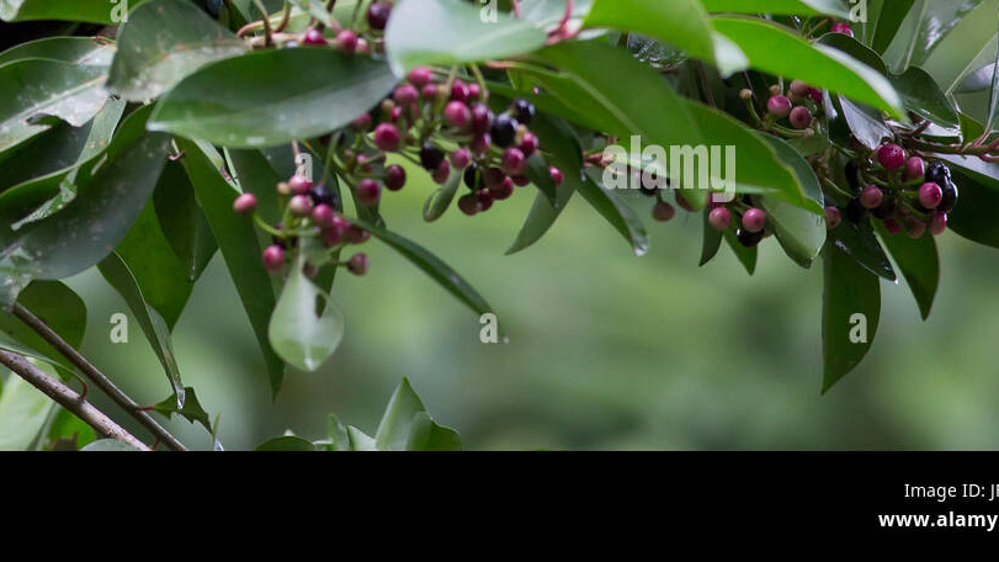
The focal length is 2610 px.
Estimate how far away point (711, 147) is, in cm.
87.4
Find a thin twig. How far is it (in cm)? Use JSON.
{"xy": [5, 358], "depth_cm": 104.0}
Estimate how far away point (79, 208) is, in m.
0.934
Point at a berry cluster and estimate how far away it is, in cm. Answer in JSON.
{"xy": [394, 144], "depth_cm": 89.7}
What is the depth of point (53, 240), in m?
0.931
